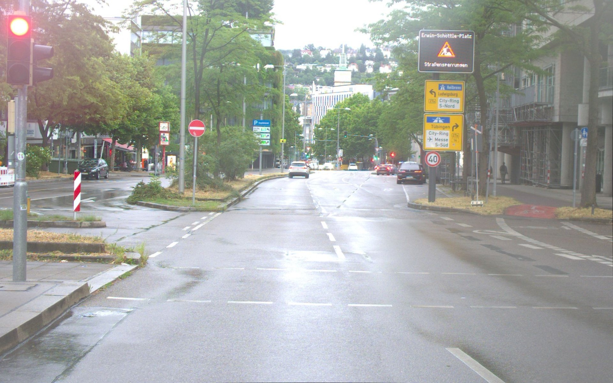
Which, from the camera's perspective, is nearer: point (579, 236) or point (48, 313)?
point (48, 313)

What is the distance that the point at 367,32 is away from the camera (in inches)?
1855

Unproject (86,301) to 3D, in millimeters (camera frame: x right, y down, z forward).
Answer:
(-2392, 1238, 12004)

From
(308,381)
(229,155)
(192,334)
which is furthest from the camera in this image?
(229,155)

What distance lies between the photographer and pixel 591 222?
3299cm

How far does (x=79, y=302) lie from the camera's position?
459 inches

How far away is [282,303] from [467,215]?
23677 mm

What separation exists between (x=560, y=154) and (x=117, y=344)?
66.6m

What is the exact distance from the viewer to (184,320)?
11.1m

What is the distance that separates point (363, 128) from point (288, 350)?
32.9m

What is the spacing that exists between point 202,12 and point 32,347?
40234 millimetres

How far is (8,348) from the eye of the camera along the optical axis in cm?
883

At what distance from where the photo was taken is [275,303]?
505 inches

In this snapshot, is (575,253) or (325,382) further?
(575,253)

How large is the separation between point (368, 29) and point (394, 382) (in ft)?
131

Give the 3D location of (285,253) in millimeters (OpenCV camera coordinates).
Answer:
(-338, 1185, 19841)

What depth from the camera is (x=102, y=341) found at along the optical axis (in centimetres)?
978

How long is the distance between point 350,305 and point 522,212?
85.1 feet

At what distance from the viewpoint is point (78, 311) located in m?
11.4

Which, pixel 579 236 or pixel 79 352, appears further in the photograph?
pixel 579 236

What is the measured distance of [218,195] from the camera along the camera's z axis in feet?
144

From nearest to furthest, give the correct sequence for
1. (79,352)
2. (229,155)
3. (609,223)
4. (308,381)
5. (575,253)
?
1. (308,381)
2. (79,352)
3. (575,253)
4. (609,223)
5. (229,155)

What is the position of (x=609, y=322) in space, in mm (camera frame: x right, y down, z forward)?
(3200, 1411, 11482)
